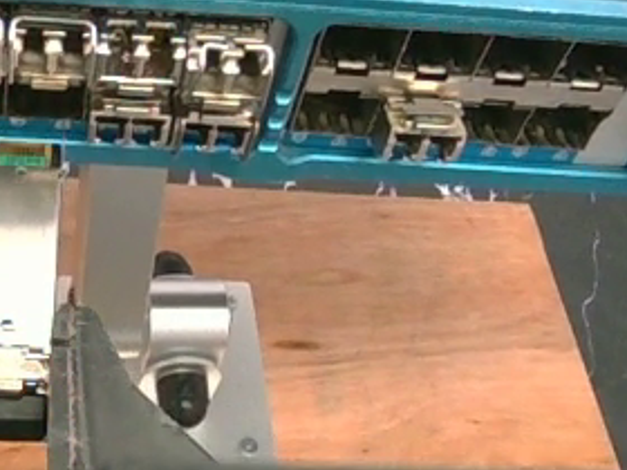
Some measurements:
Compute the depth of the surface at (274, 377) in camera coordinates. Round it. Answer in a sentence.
The camera sees the surface at (274, 377) at a depth of 0.48 metres.

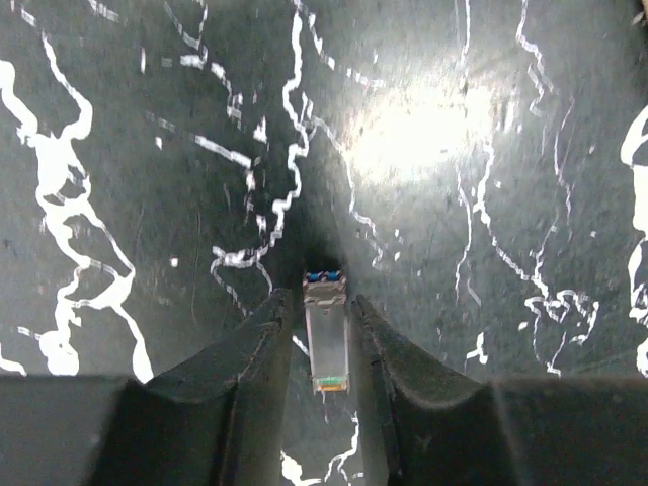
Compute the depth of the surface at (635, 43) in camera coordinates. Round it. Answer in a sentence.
The camera sees the surface at (635, 43) at a depth of 0.13 metres.

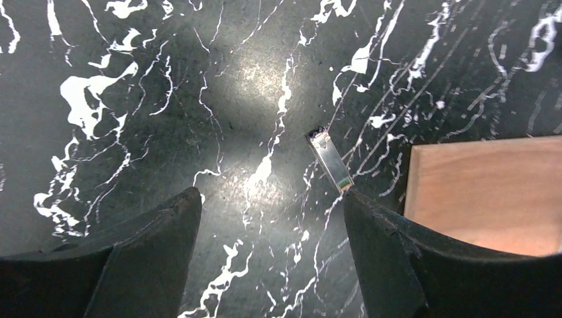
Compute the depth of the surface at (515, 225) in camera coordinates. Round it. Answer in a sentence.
The camera sees the surface at (515, 225) at a depth of 0.27 metres.

